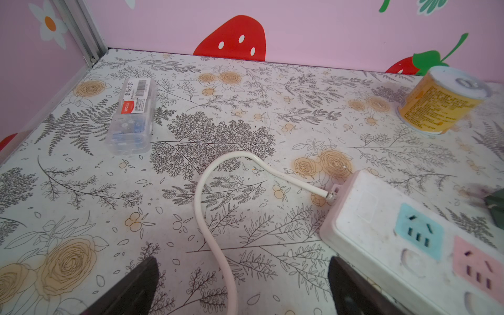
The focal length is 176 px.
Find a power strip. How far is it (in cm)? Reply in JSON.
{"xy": [403, 245], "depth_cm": 14.1}
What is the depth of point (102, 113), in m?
0.240
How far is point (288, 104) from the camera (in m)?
0.284
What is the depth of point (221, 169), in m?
0.203
